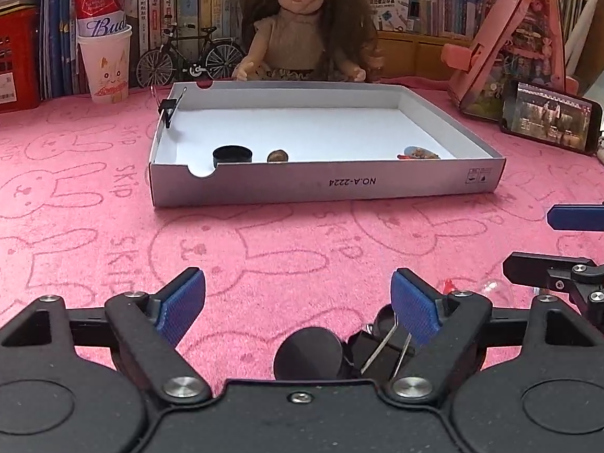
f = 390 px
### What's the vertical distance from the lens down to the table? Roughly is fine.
6 inches

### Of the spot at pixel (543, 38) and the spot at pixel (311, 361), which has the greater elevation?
The spot at pixel (543, 38)

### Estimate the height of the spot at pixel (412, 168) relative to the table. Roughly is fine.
1 inch

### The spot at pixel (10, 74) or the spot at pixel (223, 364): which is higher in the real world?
The spot at pixel (10, 74)

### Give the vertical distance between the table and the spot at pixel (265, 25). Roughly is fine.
4 inches

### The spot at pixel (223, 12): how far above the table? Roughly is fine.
4 inches

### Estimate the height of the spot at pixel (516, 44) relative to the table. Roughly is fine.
5 inches

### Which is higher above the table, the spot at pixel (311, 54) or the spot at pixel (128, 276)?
The spot at pixel (311, 54)

